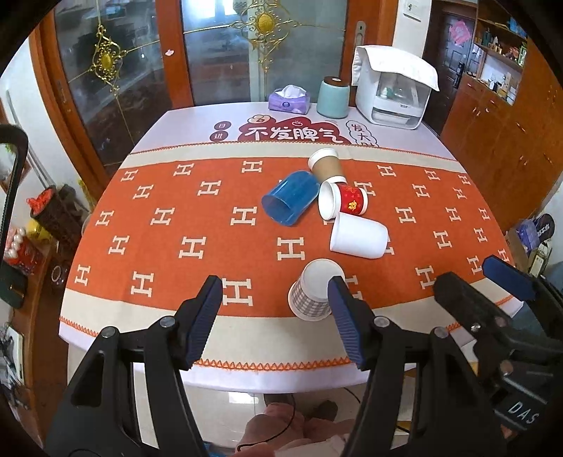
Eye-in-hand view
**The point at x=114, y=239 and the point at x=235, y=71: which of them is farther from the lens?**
The point at x=235, y=71

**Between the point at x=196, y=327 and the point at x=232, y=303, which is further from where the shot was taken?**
The point at x=232, y=303

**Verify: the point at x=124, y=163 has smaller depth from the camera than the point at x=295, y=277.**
No

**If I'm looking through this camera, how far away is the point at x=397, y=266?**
~0.357m

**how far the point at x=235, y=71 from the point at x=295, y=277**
~0.800m

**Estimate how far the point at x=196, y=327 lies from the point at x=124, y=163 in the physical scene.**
~0.679m

